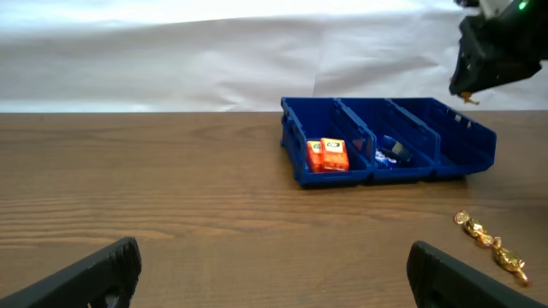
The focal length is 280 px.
Prompt: what in-plane offset gets the end effector aligned with the gold candy at (x=509, y=260) in the wrist cam view
A: right by 9.8 inches / up by 6.3 inches
B: left by 9.8 inches / down by 6.3 inches
C: left by 9.8 inches / up by 6.3 inches
D: right by 9.8 inches / down by 6.3 inches
Response: D

Prompt: Current distance from fingertips to the orange candy at (x=334, y=146)?
A: 7.6 inches
B: 12.9 inches
Response: B

Prompt: Find the distance between the gold candy at (x=509, y=260) and the camera.
A: 11.6 inches
B: 5.9 inches
C: 22.9 inches
Response: A

